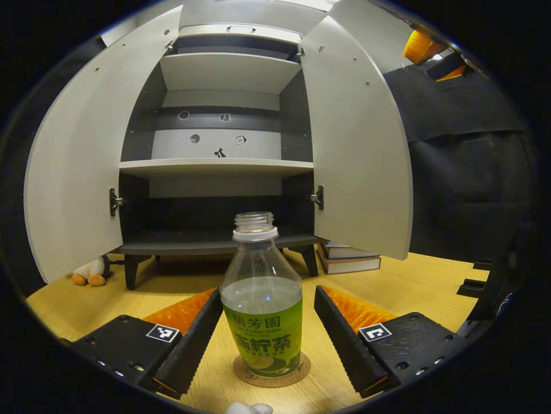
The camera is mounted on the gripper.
- Where in the image do you see the bottle, and how far from the camera (in inches)? If something is missing from the image, reply "skip".
= [262, 299], 4.3 inches
- How far does point [342, 79] lie from the point of view of this shot, in inches? Leave out the unit.
= 11.2
